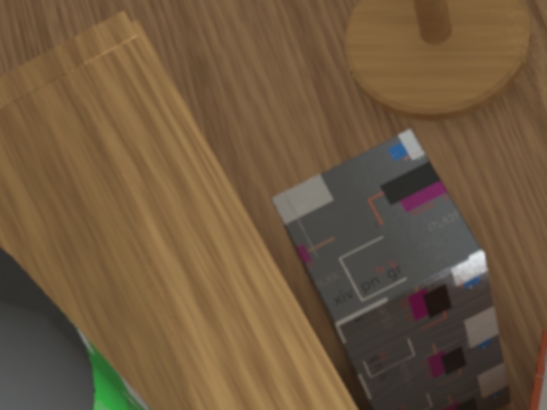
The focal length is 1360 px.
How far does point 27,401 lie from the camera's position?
1.062 ft

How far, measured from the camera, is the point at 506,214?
80.1cm

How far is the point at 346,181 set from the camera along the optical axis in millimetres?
608

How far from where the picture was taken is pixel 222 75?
0.89 m

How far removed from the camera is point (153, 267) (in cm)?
55.0

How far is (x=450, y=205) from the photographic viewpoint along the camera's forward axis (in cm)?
59.2
